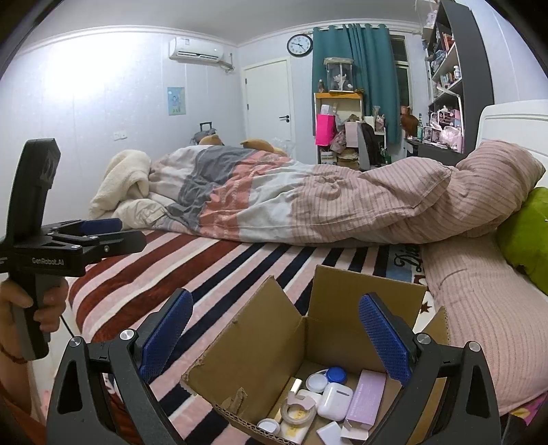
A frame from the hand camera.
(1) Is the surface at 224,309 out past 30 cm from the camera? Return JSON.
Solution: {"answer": true}
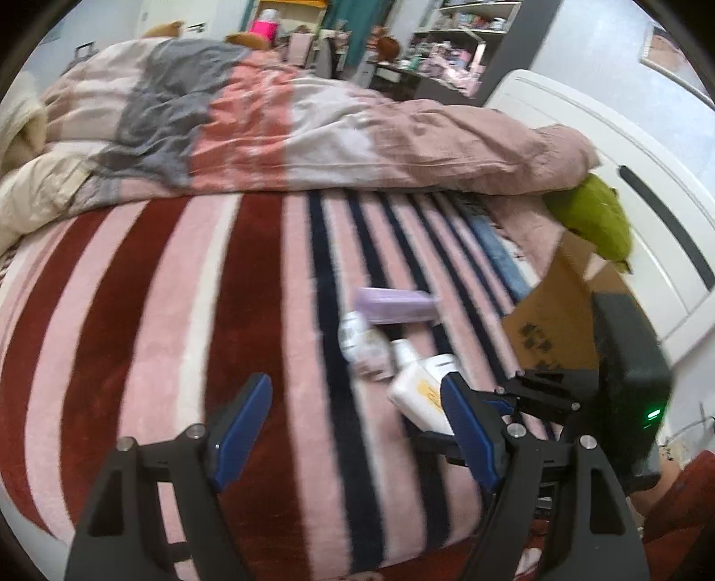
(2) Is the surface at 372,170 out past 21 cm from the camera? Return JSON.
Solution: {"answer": true}
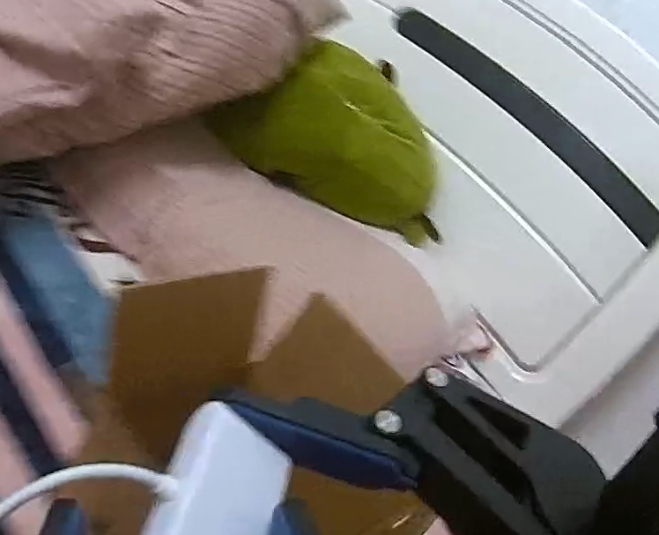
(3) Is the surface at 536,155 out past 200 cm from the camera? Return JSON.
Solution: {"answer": false}
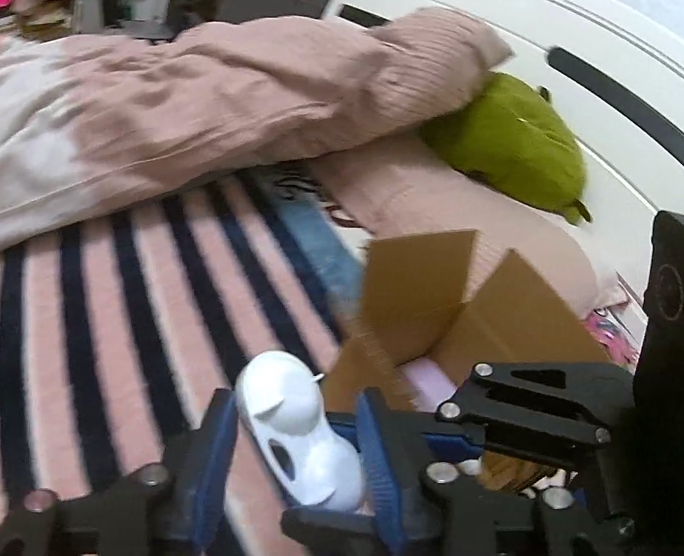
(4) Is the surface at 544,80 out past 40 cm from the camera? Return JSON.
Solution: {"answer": true}
